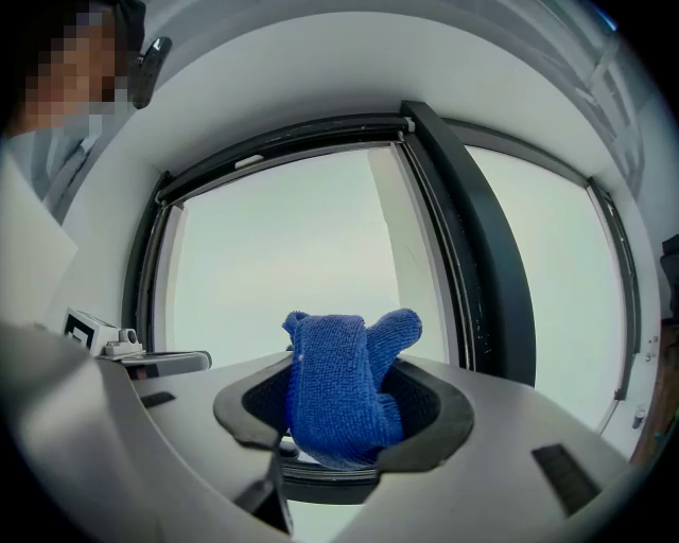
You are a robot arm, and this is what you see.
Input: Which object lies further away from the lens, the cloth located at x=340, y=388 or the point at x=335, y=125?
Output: the point at x=335, y=125
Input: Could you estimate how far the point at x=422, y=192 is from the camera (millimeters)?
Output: approx. 305mm
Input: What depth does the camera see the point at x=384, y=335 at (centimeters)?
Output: approx. 9.0cm
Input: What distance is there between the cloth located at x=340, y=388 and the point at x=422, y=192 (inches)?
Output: approx. 14.7in
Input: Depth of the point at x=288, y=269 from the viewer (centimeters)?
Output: approx. 35.8cm
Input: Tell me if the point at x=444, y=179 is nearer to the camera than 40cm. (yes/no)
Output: yes
